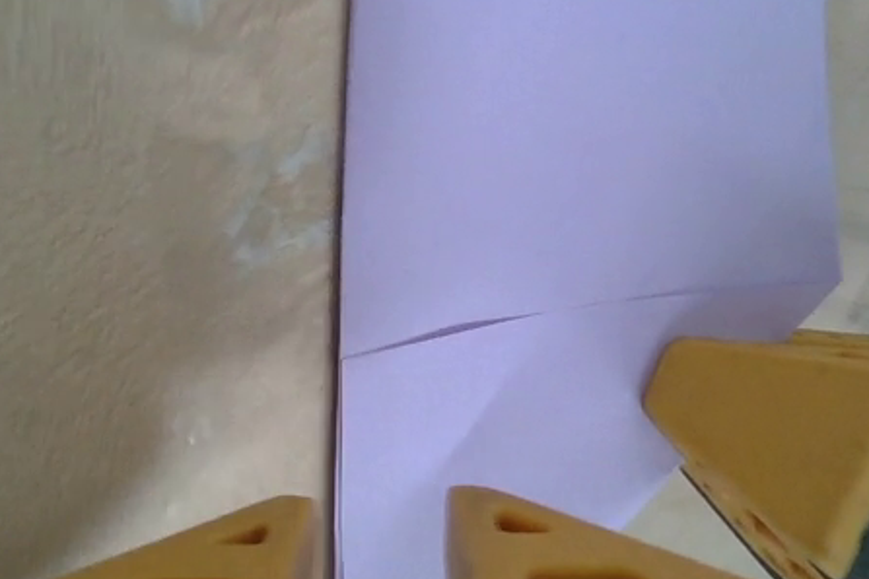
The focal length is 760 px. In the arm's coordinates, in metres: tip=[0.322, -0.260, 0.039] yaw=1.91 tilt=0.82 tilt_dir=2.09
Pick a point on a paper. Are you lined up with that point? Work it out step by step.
Paper: pixel (586, 168)
Going straight down, the gripper lands at: (257, 447)
Gap right in the image ≈ 0.064 m
Gap up in the image ≈ 0.033 m
Image right, in the arm's axes = (cos(yaw), sin(yaw)) = (cos(1.91), sin(1.91)) = (-0.333, 0.943)
Image up, in the arm's axes = (-sin(yaw), cos(yaw)) = (-0.943, -0.333)
Move = gap right × image right + gap up × image up = 0.064 × (-0.333, 0.943) + 0.033 × (-0.943, -0.333) = (-0.052, 0.049) m
New position = tip + move = (0.322, -0.260) + (-0.052, 0.049) = (0.270, -0.211) m
Distance to move = √((-0.052)² + 0.049²) = 0.071 m
Lined up (within 0.02 m)? 0.071 ≥ 0.02, so no
